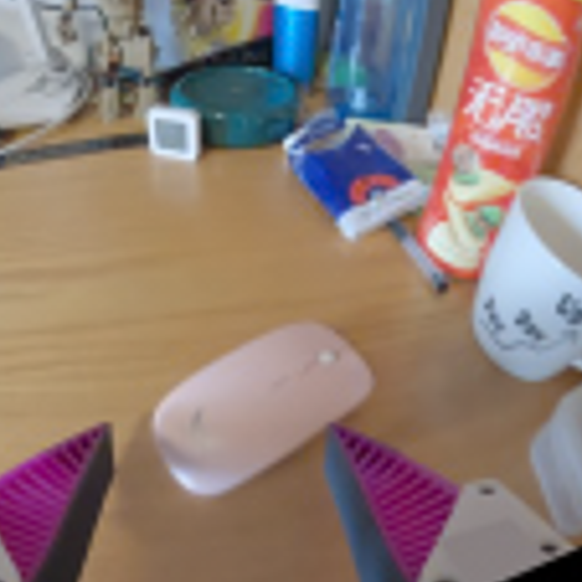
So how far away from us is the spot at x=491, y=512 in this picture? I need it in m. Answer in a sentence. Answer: I'd estimate 0.095 metres.
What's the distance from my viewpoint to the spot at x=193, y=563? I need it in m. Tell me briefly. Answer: Looks like 0.171 metres.
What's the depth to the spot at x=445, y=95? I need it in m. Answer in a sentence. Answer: That's 0.382 metres.
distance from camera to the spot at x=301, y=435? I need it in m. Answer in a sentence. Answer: The spot at x=301, y=435 sits about 0.206 metres away.
